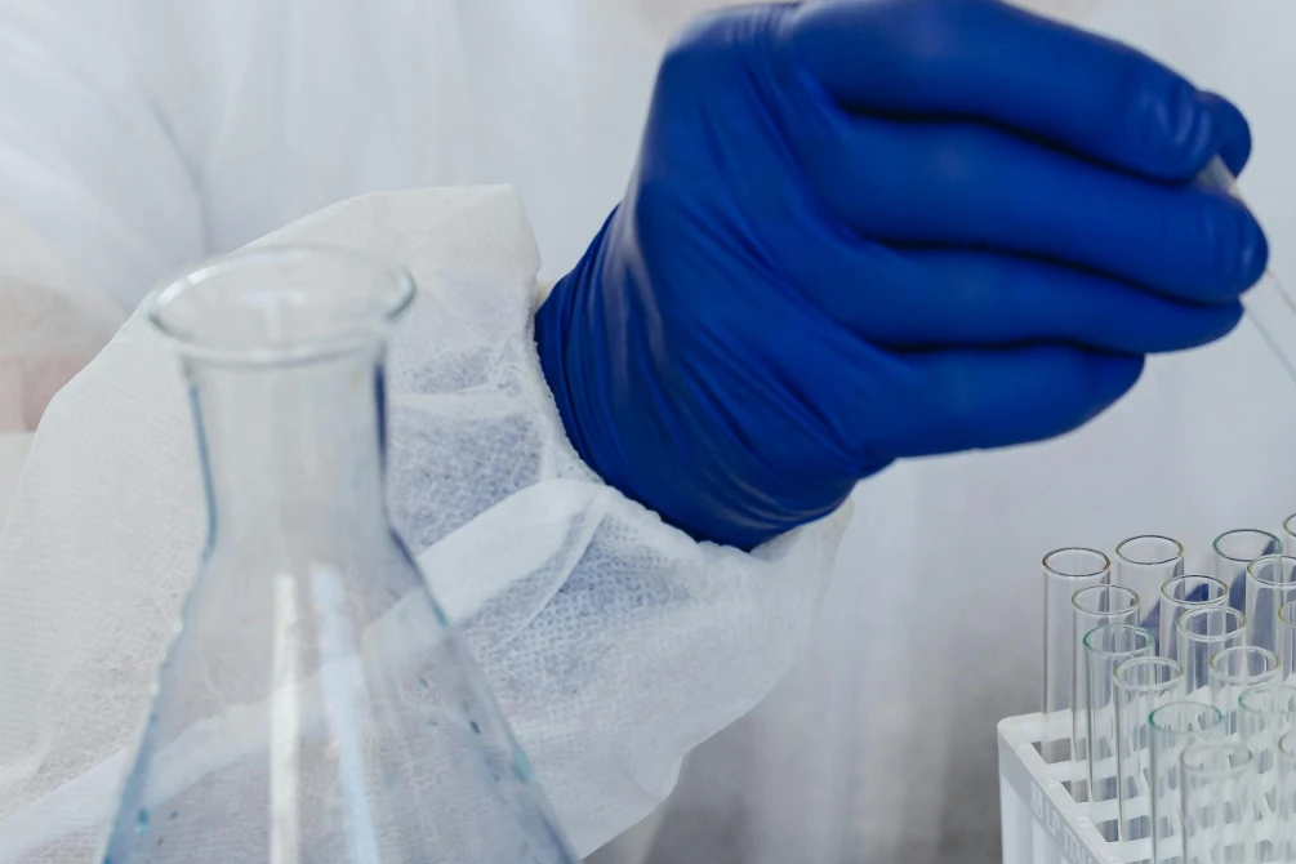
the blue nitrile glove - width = 100 millimetres
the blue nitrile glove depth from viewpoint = 1000 millimetres
